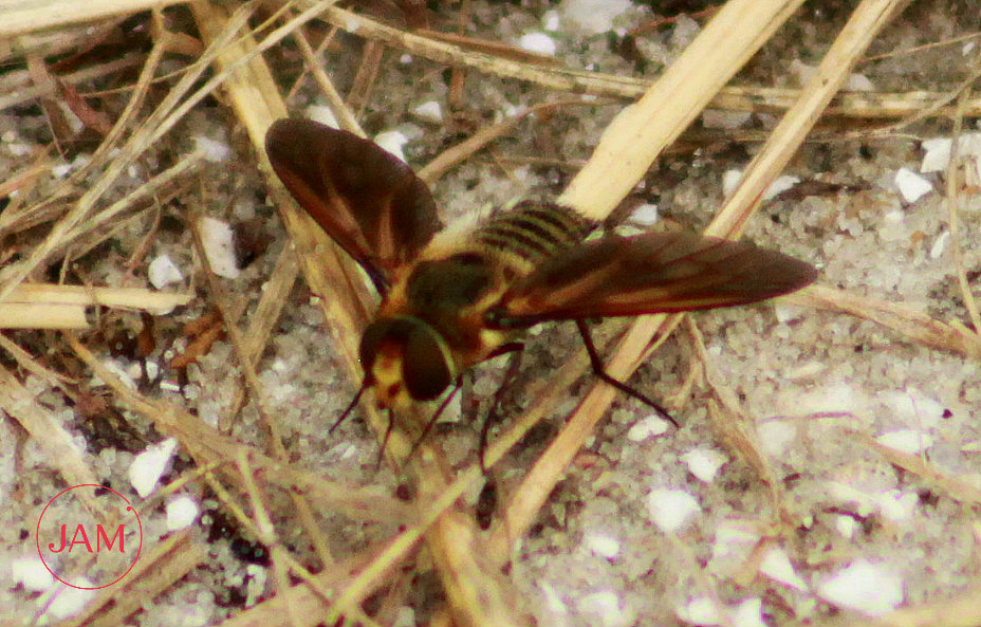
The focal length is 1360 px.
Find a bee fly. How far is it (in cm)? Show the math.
Position in the image: (494, 268)
Edge pixels: (287, 187), (811, 280)
Span in the image = sqrt((811 - 287)^2 + (280 - 187)^2) = 532 px
Actual span ≈ 2.3 cm
Distance = focal length * actual span / span in the image = 1360 * 2.3 / 532 = 5.9 cm
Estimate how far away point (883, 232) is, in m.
0.07
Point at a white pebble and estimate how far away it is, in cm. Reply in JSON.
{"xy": [864, 589], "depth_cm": 5.7}
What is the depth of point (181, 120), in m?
0.07
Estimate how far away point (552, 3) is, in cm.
7.2
